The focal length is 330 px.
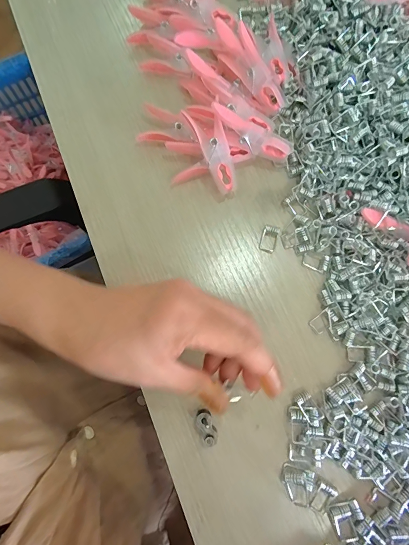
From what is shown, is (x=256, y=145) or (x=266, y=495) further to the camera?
(x=256, y=145)

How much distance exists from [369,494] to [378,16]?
0.411m

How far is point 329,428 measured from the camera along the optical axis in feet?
0.840

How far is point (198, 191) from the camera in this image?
0.995ft

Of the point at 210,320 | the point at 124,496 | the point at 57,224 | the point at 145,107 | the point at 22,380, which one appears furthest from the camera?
the point at 57,224

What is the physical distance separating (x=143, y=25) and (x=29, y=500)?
0.410 m

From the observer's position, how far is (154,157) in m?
0.310

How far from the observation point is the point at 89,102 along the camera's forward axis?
318mm

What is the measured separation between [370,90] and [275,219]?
14.2 centimetres

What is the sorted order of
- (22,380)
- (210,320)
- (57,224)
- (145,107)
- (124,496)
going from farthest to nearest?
(57,224), (145,107), (124,496), (22,380), (210,320)

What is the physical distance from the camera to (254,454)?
253 mm

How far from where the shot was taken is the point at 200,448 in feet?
0.825

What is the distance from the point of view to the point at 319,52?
32.0 centimetres

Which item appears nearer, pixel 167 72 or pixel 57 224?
pixel 167 72

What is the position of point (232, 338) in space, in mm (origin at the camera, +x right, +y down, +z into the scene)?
(16, 36, 181)

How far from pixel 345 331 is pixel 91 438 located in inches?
9.29

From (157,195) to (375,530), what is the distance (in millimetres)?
312

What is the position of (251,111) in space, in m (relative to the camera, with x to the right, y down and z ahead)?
(0.043, -0.148, 0.308)

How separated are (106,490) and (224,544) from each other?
10.1 centimetres

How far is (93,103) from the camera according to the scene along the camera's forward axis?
31.9cm

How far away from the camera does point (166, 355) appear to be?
18.9 centimetres

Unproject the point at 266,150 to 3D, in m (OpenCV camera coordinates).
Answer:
(0.056, -0.109, 0.300)

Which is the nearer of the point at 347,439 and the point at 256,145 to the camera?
the point at 347,439
